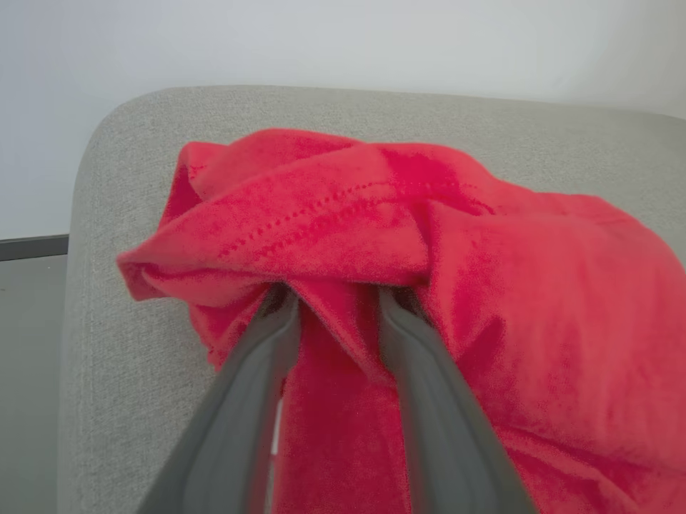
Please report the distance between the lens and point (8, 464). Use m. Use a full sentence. From the viewpoint of this photo, point (8, 464) is 0.358 m away.
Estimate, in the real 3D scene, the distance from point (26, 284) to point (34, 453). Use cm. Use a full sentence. The vector from point (26, 284) to point (34, 453) has a length of 23.7 cm.
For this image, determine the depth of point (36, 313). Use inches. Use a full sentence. Point (36, 313) has a depth from the camera of 18.0 in.
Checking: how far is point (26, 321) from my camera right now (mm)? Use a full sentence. The depth of point (26, 321) is 449 mm.
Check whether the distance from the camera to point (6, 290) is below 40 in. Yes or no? yes
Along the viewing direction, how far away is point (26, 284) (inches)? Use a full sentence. From the lens, point (26, 284) is about 18.6 in away.
